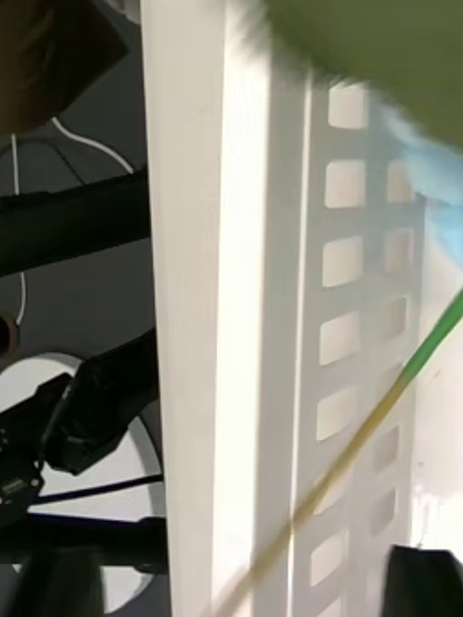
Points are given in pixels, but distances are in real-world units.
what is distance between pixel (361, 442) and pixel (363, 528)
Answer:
My estimate is 3.5 centimeters.
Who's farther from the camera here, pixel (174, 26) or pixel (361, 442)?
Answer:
Pixel (174, 26) is the more distant one.
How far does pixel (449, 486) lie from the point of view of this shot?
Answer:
Maybe 29.2 centimeters.
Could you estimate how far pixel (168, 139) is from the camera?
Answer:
36.2 centimeters or so.
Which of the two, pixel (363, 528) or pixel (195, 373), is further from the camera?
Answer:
Pixel (195, 373) is more distant.
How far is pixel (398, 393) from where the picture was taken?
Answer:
It's roughly 27.9 centimeters from the lens.
